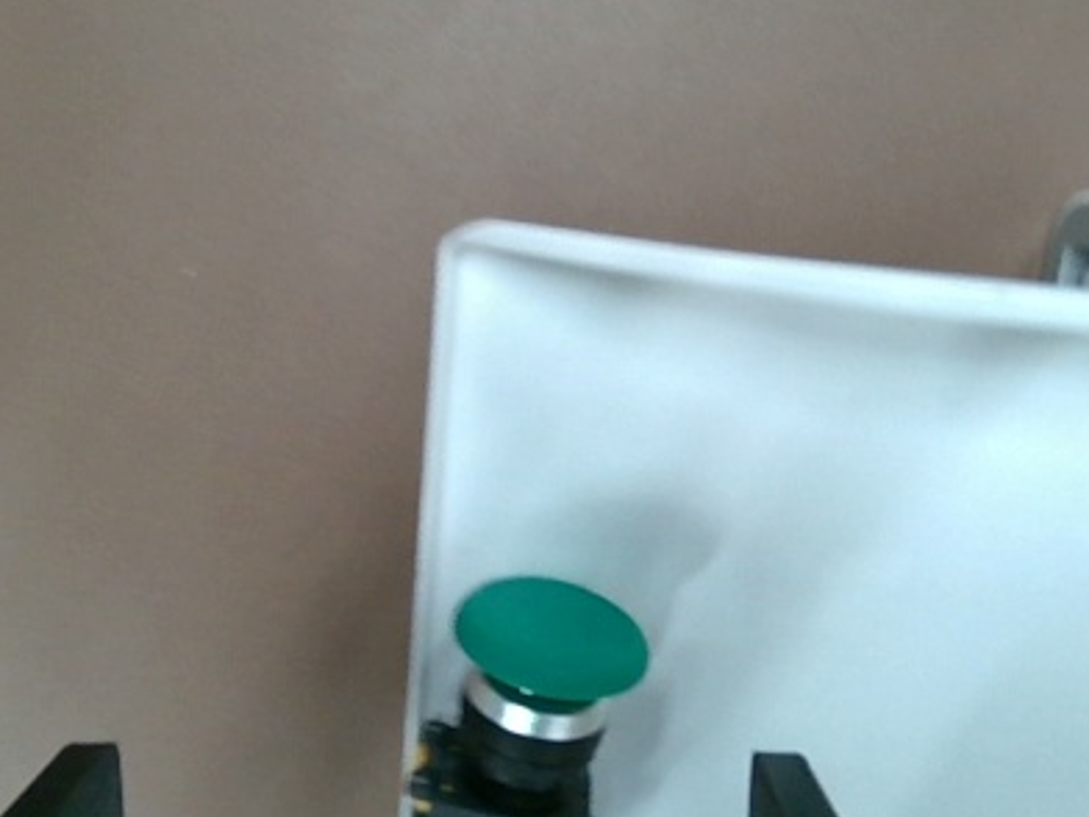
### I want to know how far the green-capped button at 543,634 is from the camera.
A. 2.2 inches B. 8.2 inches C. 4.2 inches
B

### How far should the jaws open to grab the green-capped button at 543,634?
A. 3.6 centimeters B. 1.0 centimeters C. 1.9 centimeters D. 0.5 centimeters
A

